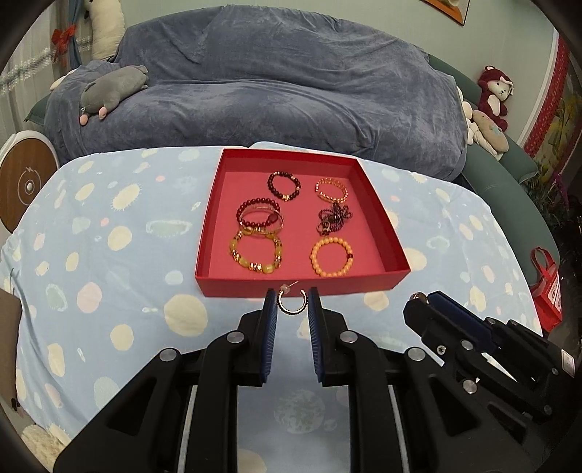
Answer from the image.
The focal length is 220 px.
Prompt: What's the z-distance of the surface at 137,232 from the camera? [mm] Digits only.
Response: 272

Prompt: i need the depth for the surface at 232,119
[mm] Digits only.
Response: 737

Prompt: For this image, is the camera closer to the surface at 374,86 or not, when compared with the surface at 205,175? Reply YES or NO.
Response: NO

